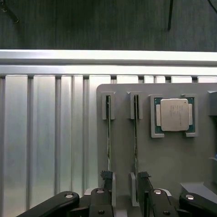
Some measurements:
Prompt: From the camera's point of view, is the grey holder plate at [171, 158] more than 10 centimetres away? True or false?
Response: True.

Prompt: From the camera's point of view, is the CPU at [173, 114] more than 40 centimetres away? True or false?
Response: False.

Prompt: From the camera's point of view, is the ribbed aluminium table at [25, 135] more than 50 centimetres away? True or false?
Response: False.

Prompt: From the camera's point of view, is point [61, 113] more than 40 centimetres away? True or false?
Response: False.

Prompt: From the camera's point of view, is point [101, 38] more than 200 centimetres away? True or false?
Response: False.

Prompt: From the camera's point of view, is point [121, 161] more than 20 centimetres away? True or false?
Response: True.

